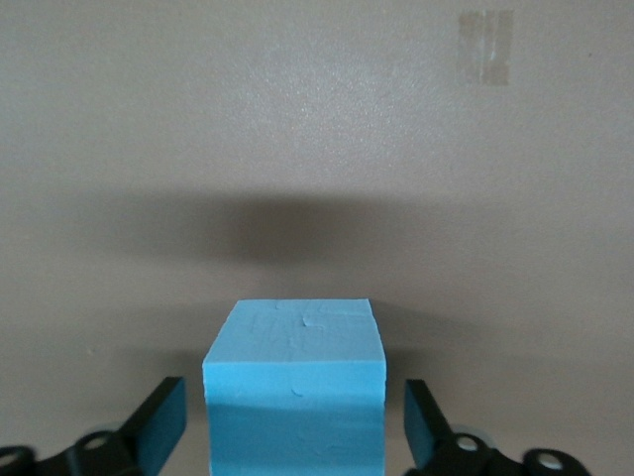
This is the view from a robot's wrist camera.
Query: Tell me how far into the scene point <547, 48> sits, measured from the camera. Report lengths in millimetres. Return JSON.
Result: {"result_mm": 156}
Query: Tell me how far into the scene point <355, 28> sits, measured from the camera. Report lengths in millimetres. Return JSON.
Result: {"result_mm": 153}
Query: Locate the blue block and estimate the distance from the camera (millimetres). Return JSON.
Result: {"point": [294, 381], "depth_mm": 125}
